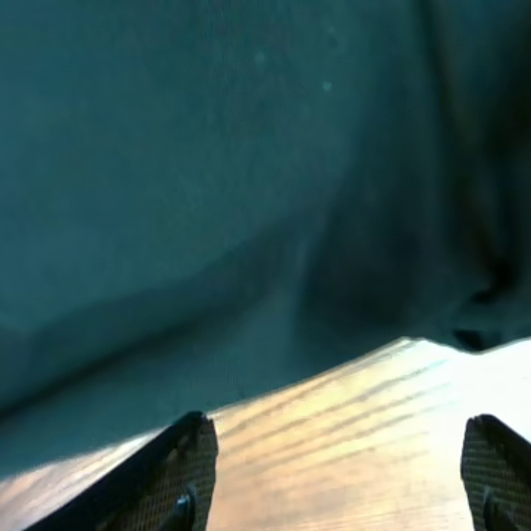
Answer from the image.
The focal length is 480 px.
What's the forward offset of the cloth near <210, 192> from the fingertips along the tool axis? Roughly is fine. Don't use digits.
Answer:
seven centimetres
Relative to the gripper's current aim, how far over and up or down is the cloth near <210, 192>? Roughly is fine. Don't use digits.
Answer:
four centimetres to the left and three centimetres up
